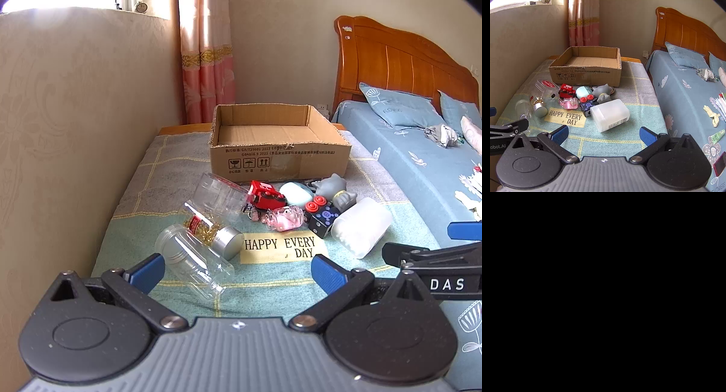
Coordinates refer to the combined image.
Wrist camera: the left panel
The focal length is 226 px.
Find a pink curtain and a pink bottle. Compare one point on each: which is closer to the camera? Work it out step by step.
Pink curtain: at (208, 60), depth ~ 70.2 cm
Pink bottle: at (283, 219), depth ~ 30.6 cm
Compare the depths: 30.6 < 70.2
Answer: pink bottle
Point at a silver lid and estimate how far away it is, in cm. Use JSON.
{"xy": [223, 238], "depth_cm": 26.1}
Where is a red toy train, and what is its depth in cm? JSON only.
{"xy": [265, 196], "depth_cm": 31.8}
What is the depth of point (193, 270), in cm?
24.0
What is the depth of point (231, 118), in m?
0.549
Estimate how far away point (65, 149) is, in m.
0.236
